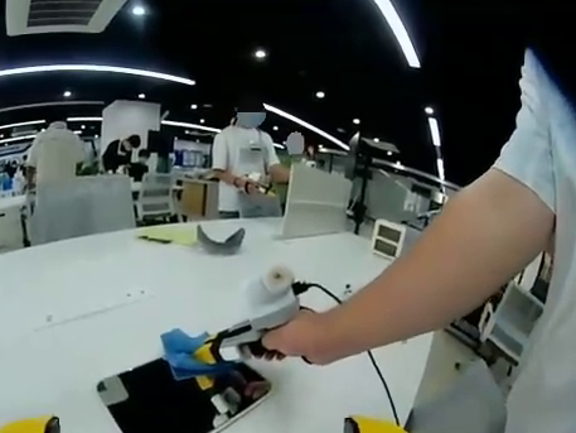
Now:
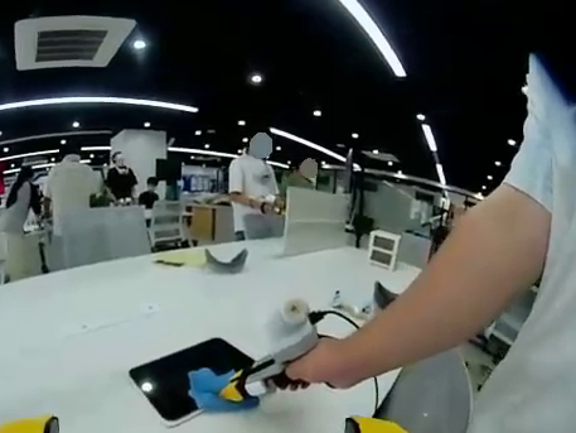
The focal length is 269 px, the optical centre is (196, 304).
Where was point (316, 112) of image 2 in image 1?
[319, 94]
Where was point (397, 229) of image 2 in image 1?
[393, 219]
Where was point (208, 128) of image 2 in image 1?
[204, 102]
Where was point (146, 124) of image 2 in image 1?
[141, 95]
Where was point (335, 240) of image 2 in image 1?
[336, 225]
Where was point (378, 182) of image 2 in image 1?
[374, 170]
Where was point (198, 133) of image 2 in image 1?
[194, 107]
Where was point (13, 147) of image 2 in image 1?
[2, 116]
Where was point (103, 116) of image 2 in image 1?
[96, 86]
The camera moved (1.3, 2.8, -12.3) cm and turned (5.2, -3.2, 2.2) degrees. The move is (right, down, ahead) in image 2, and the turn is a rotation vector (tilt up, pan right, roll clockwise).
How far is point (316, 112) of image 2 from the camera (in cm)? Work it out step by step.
In image 1: (319, 94)
Lens distortion: too large to triangulate
Estimated depth ≈ 363.0 cm
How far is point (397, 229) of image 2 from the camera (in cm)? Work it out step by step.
In image 1: (393, 219)
Lens distortion: too large to triangulate
Estimated depth ≈ 471.3 cm
